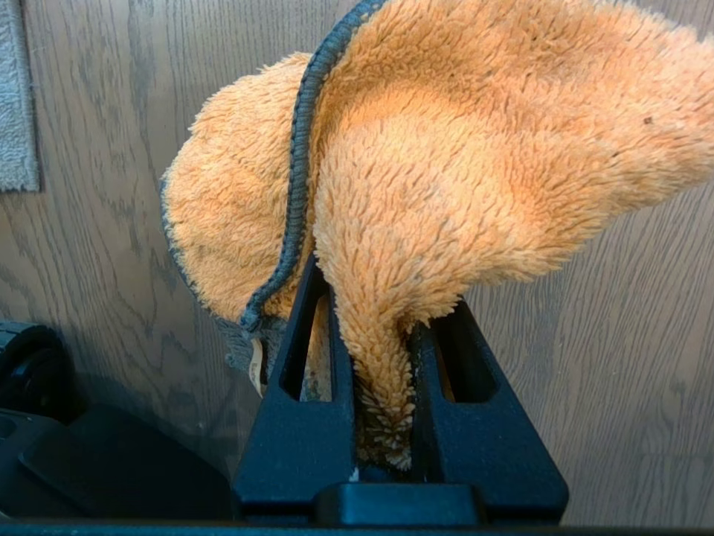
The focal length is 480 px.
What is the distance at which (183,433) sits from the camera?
0.547 metres

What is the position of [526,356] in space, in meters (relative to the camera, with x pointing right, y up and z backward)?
(0.183, -0.096, -0.528)

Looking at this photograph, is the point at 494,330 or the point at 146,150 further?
the point at 494,330

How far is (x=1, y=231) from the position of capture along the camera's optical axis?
1.547 ft

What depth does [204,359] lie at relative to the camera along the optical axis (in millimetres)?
517

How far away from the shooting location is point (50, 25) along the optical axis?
0.412 meters

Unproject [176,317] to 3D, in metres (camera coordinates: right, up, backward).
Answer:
(-0.194, -0.053, -0.501)

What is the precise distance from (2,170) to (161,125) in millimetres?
159

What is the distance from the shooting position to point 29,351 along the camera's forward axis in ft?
1.474

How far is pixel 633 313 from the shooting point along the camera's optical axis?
0.509 m

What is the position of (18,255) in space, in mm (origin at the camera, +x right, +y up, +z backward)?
(-355, 13, -480)

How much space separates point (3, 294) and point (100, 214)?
15.1cm

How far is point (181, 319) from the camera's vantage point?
50.3 cm

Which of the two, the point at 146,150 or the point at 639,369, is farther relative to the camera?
the point at 639,369

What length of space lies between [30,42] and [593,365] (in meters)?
0.644

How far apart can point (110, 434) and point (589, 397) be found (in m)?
0.503

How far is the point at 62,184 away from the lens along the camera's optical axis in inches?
17.99

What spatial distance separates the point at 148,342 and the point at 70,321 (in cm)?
8.7

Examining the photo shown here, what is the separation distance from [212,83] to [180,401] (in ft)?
1.128

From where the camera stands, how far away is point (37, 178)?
1.480ft

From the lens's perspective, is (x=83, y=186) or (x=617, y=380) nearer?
(x=83, y=186)
